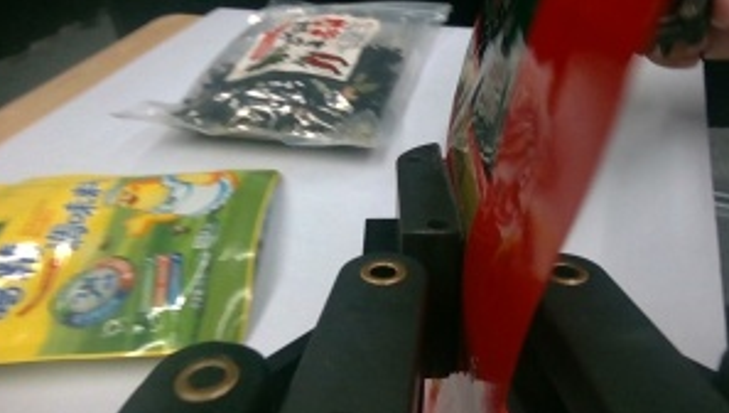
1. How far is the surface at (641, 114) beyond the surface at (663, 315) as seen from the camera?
By about 14.0 centimeters.
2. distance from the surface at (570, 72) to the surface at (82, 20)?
The distance is about 295.7 centimeters.
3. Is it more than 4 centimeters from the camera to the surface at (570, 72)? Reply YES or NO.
YES
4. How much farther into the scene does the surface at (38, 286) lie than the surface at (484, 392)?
Around 21.7 centimeters, I think.
